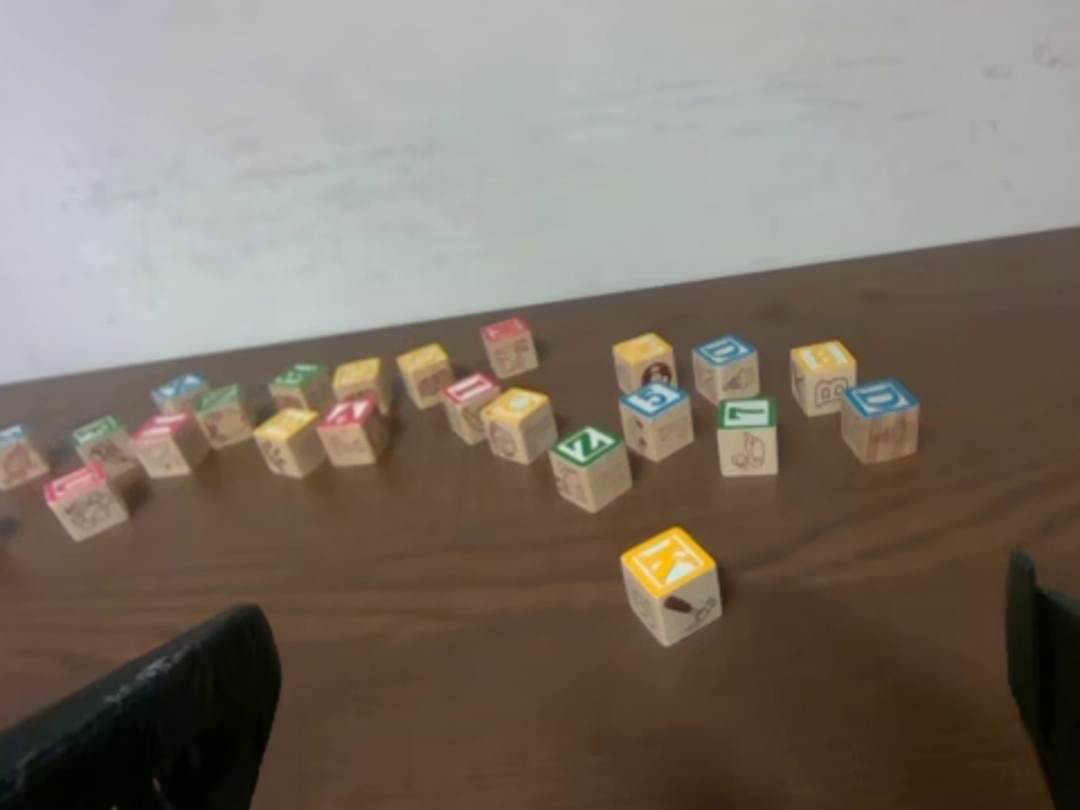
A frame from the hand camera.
The distance between the camera and the green-edged block at (588, 442) comes out to 38 centimeters.
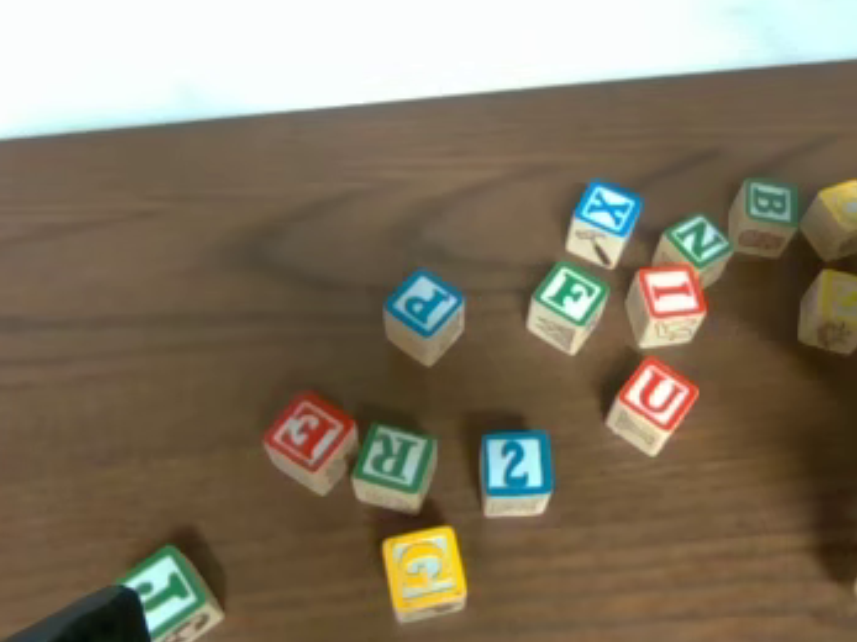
The distance between the camera and the red-edged block at (309, 440) comes out to 35 centimeters.
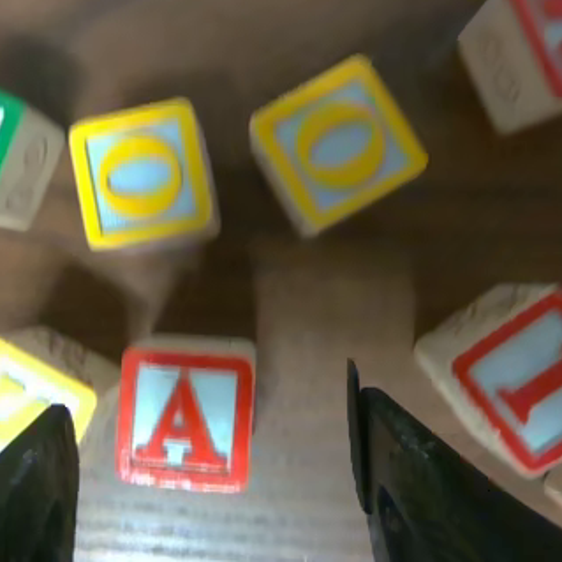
The distance between the camera and the yellow-edged block at (141, 162) comes out to 13 centimeters.
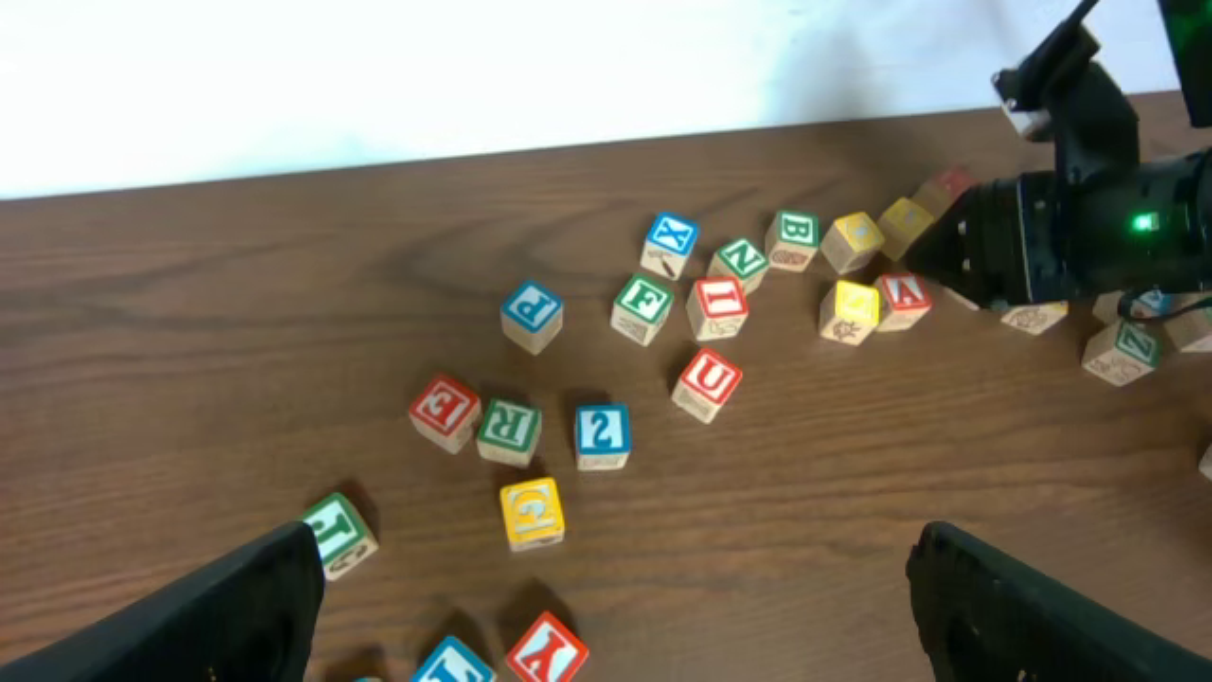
The distance between the camera and the yellow block at (533, 510) comes out to 33 centimeters.
